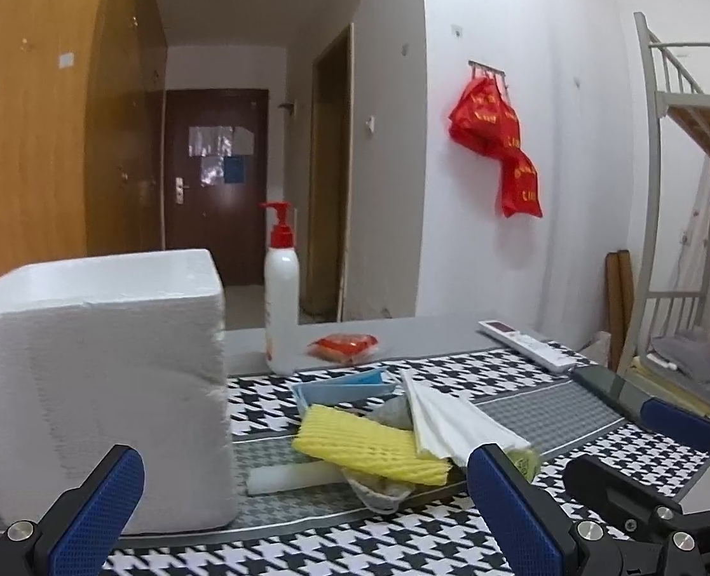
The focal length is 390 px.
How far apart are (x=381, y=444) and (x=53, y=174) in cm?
143.6

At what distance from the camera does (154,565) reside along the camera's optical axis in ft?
0.554

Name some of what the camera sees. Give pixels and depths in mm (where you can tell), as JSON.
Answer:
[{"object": "blue face mask", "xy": [346, 390], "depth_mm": 355}, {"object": "white foam box", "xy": [84, 393], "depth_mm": 158}, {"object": "white pump bottle", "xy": [280, 304], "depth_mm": 425}, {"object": "red packet", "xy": [344, 347], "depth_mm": 490}, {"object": "yellow foam net", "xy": [368, 445]}, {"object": "white foam strip", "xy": [291, 475], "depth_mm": 261}]

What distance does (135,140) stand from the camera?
202.1cm

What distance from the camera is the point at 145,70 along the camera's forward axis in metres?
2.126

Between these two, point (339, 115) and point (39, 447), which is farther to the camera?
point (339, 115)

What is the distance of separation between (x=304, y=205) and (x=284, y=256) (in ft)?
8.968

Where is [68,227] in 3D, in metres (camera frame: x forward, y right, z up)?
(1.118, -1.009, 0.250)

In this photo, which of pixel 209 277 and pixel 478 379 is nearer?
pixel 209 277

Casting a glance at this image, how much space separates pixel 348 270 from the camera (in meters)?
2.256

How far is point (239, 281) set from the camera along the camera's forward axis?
3.885 meters

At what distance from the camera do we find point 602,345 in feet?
6.250

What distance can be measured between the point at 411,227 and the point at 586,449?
133.6cm

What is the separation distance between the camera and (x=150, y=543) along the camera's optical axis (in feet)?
0.605

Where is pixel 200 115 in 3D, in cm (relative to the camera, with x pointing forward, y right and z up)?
(336.6, -144.4, 173.5)

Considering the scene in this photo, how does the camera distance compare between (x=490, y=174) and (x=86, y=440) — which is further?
(x=490, y=174)

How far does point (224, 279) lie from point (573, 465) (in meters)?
3.962

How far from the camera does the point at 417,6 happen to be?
4.383 ft
